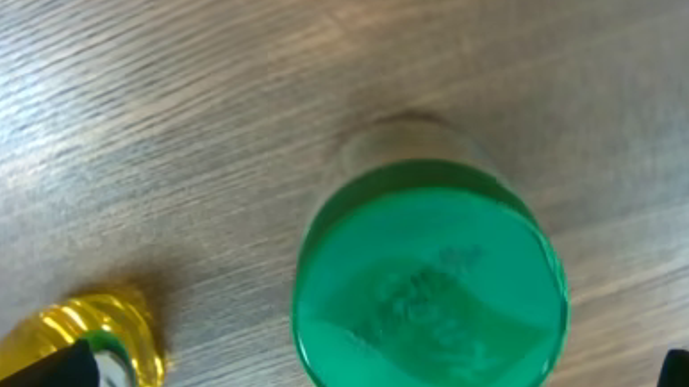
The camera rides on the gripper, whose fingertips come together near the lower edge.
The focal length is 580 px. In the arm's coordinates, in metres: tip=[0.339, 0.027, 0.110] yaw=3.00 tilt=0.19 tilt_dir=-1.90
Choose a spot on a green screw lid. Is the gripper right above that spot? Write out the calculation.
Green screw lid: pixel (431, 320)
Going straight down, the gripper lands at: (370, 275)
Offset right in the picture: about 0.015 m
Offset up in the picture: about -0.011 m
Picture right, in the arm's axes = (cos(yaw), sin(yaw)) = (cos(3.00), sin(3.00)) = (-0.990, 0.141)
Picture up, in the arm's axes = (-sin(yaw), cos(yaw)) = (-0.141, -0.990)
Move = offset right * picture right + offset up * picture up = 0.015 * (-0.990, 0.141) + (-0.011) * (-0.141, -0.990) = (-0.013, 0.013) m
Goal = tip + move = (0.339, 0.027) + (-0.013, 0.013) = (0.326, 0.040) m
Distance to move = sqrt((-0.013)^2 + 0.013^2) = 0.018 m
Lined up (within 0.02 m)? 0.018 < 0.02, so yes
